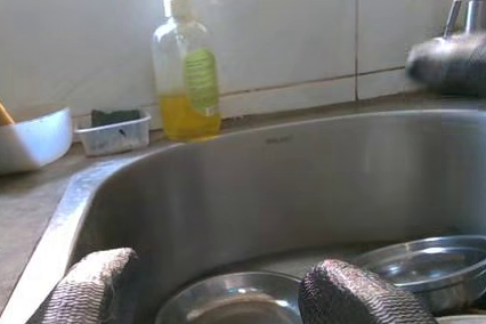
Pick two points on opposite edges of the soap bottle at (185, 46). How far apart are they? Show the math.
Real size ≈ 6.5 cm
Endpoints: (152, 51), (209, 44)
Size in the image = √((209 - 152)² + (51 - 44)²) = 57 px
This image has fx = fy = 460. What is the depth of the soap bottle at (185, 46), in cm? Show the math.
Distance = focal length · real size / size in the image = 460 · 6.5 / 57 = 52.5 cm
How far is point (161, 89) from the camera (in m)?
0.529
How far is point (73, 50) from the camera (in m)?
0.558
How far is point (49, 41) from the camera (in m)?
0.554
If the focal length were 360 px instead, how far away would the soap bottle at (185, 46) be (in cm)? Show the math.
Distance = focal length · real size / size in the image = 360 · 6.5 / 57 = 41.1 cm
